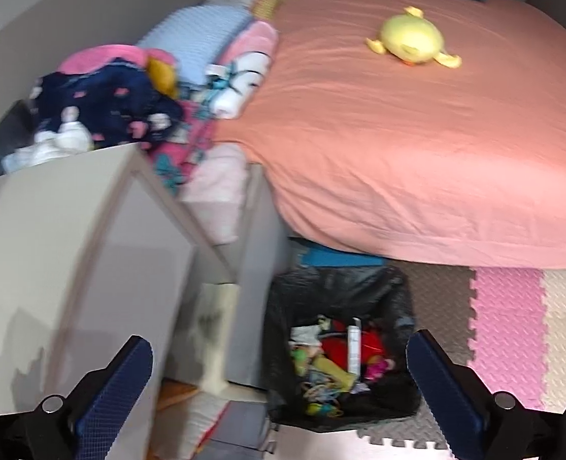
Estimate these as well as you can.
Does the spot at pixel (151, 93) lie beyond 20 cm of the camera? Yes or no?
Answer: yes
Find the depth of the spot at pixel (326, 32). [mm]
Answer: 884 mm
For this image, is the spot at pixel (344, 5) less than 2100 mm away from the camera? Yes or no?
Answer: yes
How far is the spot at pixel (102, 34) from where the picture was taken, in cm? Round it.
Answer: 67 cm
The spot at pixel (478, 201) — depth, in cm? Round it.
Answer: 60 cm
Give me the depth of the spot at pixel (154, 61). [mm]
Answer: 517 mm
